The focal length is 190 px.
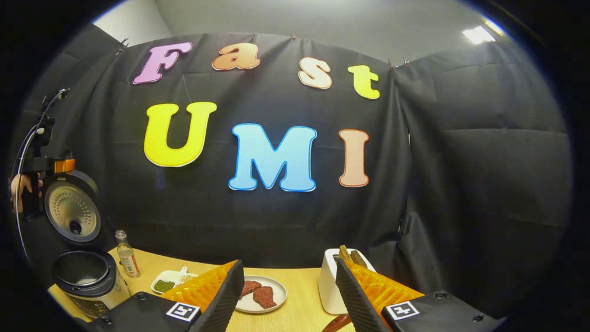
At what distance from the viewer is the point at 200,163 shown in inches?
28.32

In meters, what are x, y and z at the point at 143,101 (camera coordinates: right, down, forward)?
(-0.727, -0.384, 0.657)

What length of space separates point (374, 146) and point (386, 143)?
84 mm

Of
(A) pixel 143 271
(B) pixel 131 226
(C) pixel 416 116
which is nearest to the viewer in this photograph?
(A) pixel 143 271

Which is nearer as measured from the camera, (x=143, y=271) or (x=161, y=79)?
(x=143, y=271)

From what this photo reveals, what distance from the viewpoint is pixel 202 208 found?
0.704 m

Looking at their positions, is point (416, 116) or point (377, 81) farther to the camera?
point (377, 81)

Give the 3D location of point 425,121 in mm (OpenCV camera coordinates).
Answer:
(692, -288, 810)

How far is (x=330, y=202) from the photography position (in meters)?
0.847

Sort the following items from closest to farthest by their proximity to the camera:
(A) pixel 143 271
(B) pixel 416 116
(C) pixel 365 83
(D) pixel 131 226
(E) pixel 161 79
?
(A) pixel 143 271
(D) pixel 131 226
(E) pixel 161 79
(B) pixel 416 116
(C) pixel 365 83

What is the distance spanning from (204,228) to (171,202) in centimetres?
19.2

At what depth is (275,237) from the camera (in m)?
0.773

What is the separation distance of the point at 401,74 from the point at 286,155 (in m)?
1.020

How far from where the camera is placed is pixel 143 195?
62.7cm

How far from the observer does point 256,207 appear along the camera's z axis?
76.5 cm

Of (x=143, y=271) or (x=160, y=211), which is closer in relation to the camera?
(x=143, y=271)

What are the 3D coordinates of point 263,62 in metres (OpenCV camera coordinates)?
(-0.157, -0.619, 0.845)

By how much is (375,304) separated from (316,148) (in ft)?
2.665

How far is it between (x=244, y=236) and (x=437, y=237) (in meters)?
0.887

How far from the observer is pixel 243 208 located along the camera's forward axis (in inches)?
29.58

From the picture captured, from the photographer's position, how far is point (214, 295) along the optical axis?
7.4 cm

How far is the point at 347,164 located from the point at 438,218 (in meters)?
0.543

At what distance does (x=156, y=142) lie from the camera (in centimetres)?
65.9
